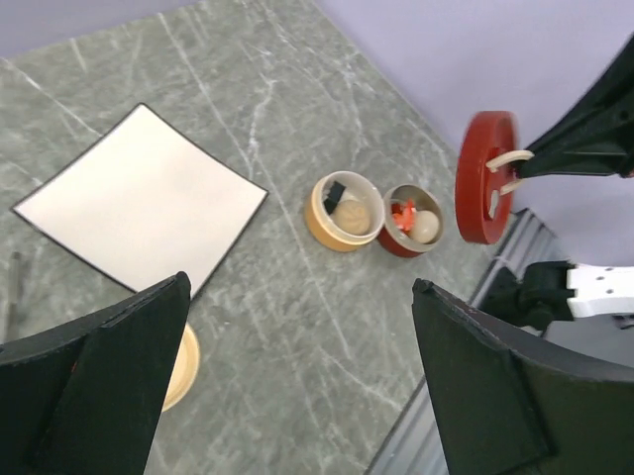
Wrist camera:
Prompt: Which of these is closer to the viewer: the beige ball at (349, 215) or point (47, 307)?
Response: Closer: point (47, 307)

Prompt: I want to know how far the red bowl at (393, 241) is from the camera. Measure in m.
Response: It's 0.596 meters away.

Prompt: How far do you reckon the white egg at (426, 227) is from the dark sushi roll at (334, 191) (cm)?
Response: Approximately 17.1 centimeters.

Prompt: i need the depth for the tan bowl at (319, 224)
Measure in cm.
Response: Approximately 54.7 centimeters.

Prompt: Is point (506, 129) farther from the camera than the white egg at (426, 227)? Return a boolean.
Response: false

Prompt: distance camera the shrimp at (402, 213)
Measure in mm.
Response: Approximately 617 millimeters.

